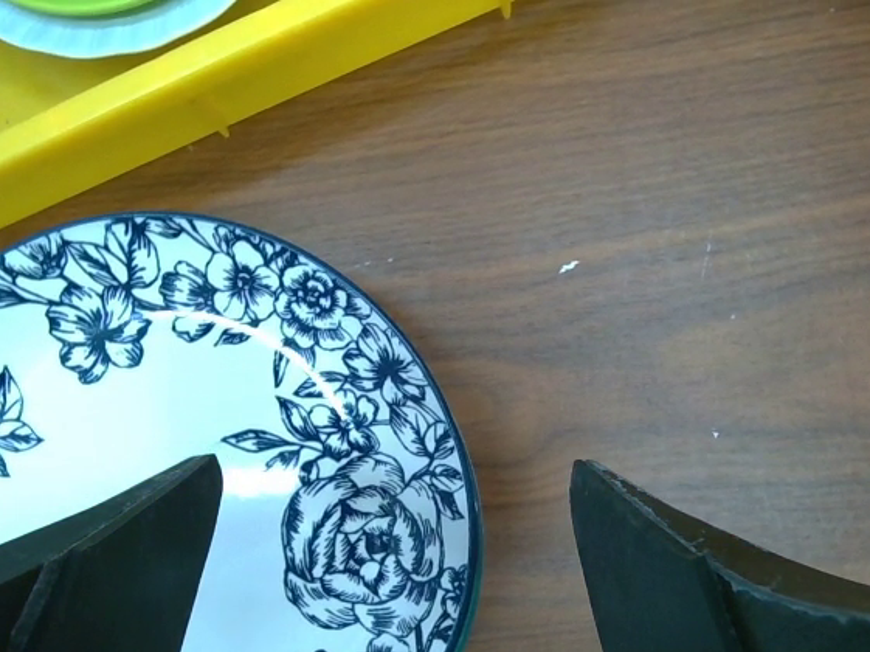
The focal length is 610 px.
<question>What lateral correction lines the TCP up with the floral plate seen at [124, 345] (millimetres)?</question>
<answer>left by 100 mm</answer>
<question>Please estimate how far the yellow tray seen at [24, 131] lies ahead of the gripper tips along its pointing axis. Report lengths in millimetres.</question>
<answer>120 mm</answer>
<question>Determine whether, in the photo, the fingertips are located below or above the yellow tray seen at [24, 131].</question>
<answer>below</answer>
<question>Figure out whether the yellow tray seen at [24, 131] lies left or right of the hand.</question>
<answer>left</answer>
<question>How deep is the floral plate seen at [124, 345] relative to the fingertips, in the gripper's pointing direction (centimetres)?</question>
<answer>7.3 cm</answer>
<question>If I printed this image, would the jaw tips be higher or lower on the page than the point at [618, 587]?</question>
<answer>higher</answer>
